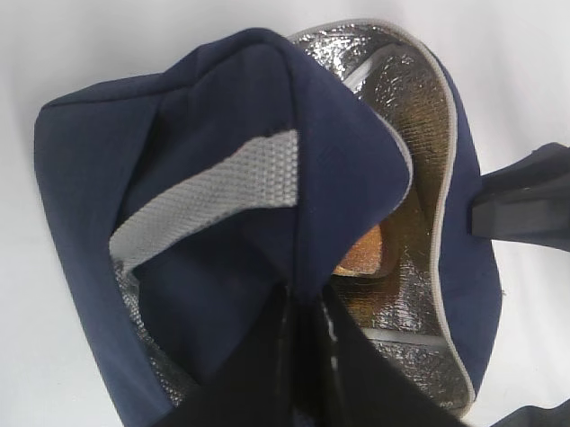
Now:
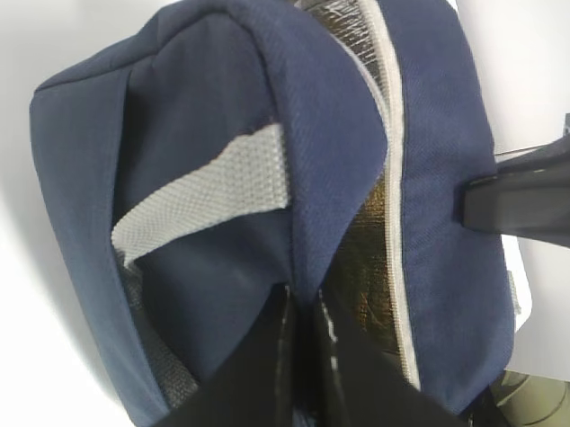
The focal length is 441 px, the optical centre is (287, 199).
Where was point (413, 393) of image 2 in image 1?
on the gripper
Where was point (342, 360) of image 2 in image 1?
on the gripper
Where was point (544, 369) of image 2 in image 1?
out of view
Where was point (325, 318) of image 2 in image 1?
on the gripper
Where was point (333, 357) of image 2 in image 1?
on the gripper
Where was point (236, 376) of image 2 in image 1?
on the gripper
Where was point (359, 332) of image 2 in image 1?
on the gripper
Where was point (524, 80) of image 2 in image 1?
out of view
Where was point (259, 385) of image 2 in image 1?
on the gripper
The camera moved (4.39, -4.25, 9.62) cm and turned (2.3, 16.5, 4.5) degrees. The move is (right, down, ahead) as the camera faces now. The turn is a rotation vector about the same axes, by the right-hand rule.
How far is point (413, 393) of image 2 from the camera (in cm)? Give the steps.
Match in image 1: it moves with the camera, so can't triangulate
Estimated depth ≈ 7.5 cm
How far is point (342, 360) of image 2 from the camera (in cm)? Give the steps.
Match in image 1: it moves with the camera, so can't triangulate
Estimated depth ≈ 8.7 cm
